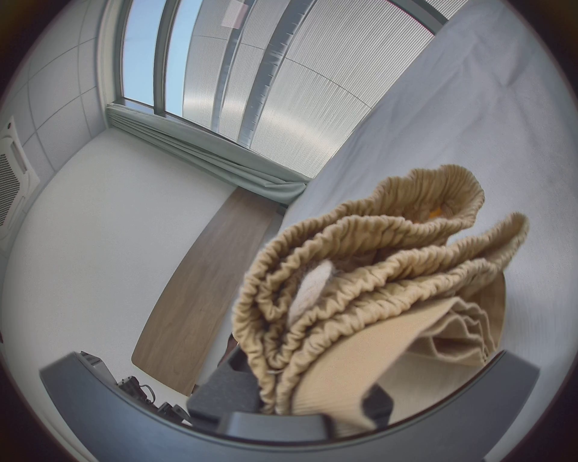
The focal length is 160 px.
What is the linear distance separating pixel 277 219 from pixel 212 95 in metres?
1.075

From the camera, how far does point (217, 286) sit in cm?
86.2

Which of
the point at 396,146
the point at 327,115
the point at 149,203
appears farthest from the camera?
the point at 149,203

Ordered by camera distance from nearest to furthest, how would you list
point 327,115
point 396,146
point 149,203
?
point 396,146 < point 327,115 < point 149,203

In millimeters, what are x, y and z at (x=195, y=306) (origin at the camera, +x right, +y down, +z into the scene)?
(-528, 425, 763)

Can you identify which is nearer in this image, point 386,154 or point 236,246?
point 386,154

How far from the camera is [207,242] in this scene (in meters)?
0.964

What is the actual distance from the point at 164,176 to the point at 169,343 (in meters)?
1.244

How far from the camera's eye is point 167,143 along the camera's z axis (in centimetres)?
103.8

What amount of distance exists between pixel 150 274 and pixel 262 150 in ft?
3.699

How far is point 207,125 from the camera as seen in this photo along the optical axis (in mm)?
1029

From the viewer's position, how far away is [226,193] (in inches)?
48.49

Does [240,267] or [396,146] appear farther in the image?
[240,267]

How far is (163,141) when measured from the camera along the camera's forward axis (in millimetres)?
1030

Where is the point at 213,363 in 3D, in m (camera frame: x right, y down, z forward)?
(-0.411, 0.727, 0.652)

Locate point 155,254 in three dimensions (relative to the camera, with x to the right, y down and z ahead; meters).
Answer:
(-0.856, 0.150, 0.812)

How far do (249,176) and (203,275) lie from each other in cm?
75.7

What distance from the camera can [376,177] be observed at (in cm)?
30.0

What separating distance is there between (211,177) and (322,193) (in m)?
1.069

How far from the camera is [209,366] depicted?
0.635 m

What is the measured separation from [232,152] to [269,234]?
66.3cm

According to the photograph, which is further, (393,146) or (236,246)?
(236,246)

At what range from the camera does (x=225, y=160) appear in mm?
1066
